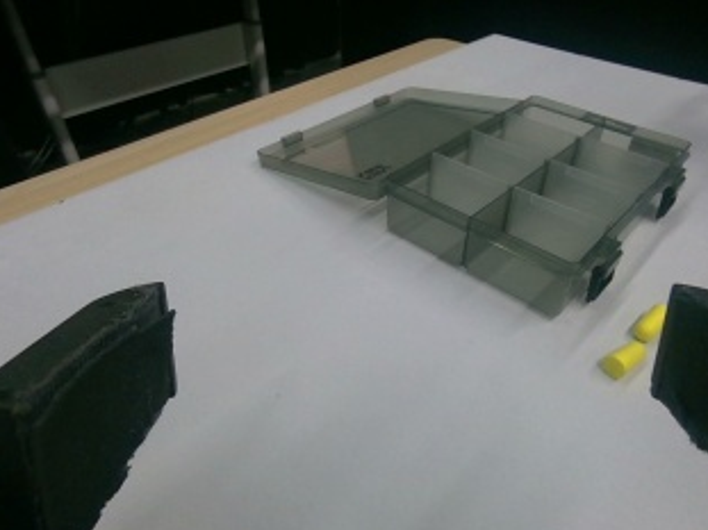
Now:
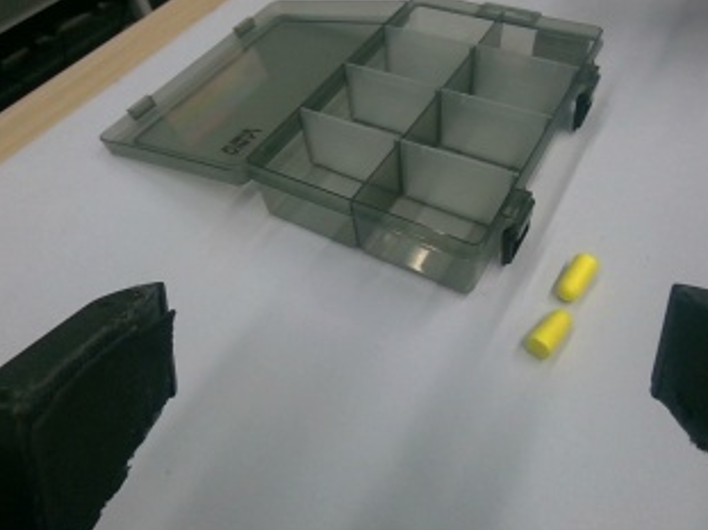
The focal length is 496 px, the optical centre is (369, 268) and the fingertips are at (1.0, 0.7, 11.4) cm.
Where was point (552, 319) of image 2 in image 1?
[629, 347]
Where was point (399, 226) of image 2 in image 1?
[509, 243]
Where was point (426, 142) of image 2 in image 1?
[535, 192]
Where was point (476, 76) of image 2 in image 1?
[578, 159]
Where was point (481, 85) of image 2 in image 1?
[580, 168]
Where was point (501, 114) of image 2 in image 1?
[598, 186]
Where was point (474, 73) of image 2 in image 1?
[576, 157]
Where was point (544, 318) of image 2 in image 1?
[621, 347]
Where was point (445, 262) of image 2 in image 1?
[543, 283]
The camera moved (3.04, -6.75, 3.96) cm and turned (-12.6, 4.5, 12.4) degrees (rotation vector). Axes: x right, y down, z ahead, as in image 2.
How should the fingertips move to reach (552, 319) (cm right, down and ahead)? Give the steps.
In image 1: (629, 347)
Lens distortion: small
Corrected for the turn = (629, 347) rotated by (12.6, -4.5, -12.4) degrees = (581, 186)
Parallax in y = 186 − 319 = -133 px
Pixels from centre = 186 − 268 = -82 px
Depth = (focal length × move down − pixels from centre × move ahead) ÷ parallax = (496 × (-6.75) − (-82) × 3.96) ÷ (-133) = (-3348 − (-324.72)) ÷ (-133) = -3023.28 ÷ (-133) = 22.7 cm
Right of the camera = (x − centre x) × depth ÷ focal length = (552 − 369) × 22.7 ÷ 496 = 8.4 cm
Down from the camera = (y − centre y) × depth ÷ focal length = (319 − 268) × 22.7 ÷ 496 = 2.3 cm
Offset = (right, down, depth) − fingertips = (8.4, 2.3, 22.7) − (1.0, 0.7, 11.4) = (7.4, 1.6, 11.3) cm
Between the fingers? no
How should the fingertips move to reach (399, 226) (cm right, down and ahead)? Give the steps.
In image 1: (509, 243)
Lens distortion: small
Corrected for the turn = (509, 243) rotated by (12.6, -4.5, -12.4) degrees = (452, 106)
Parallax in y = 106 − 226 = -120 px
Pixels from centre = 106 − 268 = -162 px
Depth = (focal length × move down − pixels from centre × move ahead) ÷ parallax = (496 × (-6.75) − (-162) × 3.96) ÷ (-120) = (-3348 − (-641.52)) ÷ (-120) = -2706.48 ÷ (-120) = 22.6 cm
Right of the camera = (x − centre x) × depth ÷ focal length = (399 − 369) × 22.6 ÷ 496 = 1.4 cm
Down from the camera = (y − centre y) × depth ÷ focal length = (226 − 268) × 22.6 ÷ 496 = -1.9 cm
Offset = (right, down, depth) − fingertips = (1.4, -1.9, 22.6) − (1.0, 0.7, 11.4) = (0.4, -2.6, 11.2) cm
Between the fingers? no
